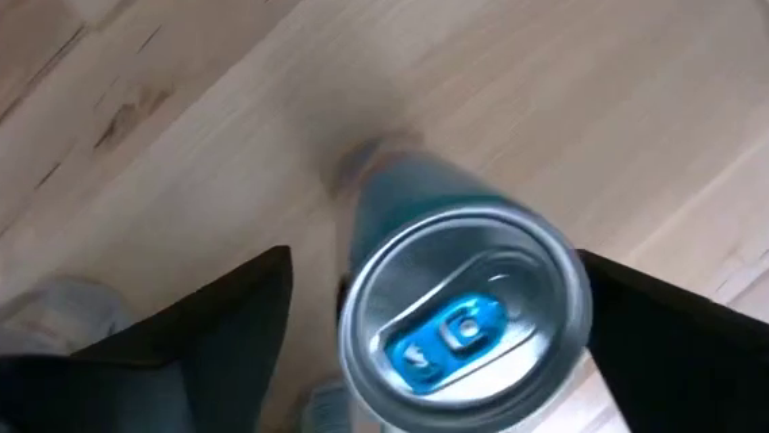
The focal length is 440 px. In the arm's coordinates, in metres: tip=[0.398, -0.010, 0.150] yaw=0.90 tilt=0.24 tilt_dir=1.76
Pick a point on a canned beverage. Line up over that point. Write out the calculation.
Canned beverage: pixel (466, 315)
Spot straight below the gripper: (441, 263)
Error right in the image ≈ 0.000 m
Error up in the image ≈ -0.004 m
Image right, in the arm's axes = (cos(yaw), sin(yaw)) = (cos(0.90), sin(0.90)) = (0.622, 0.783)
Image up, in the arm's axes = (-sin(yaw), cos(yaw)) = (-0.783, 0.622)
Move = error right · image right + error up · image up = 0.000 · (0.622, 0.783) + (-0.004) · (-0.783, 0.622) = (0.003, -0.002) m
Target = tip + move = (0.398, -0.010) + (0.003, -0.002) = (0.401, -0.012) m
Length of the move = √(0.003² + (-0.002)²) = 0.004 m
Lined up already (within 0.02 m)? 0.004 < 0.02, so yes
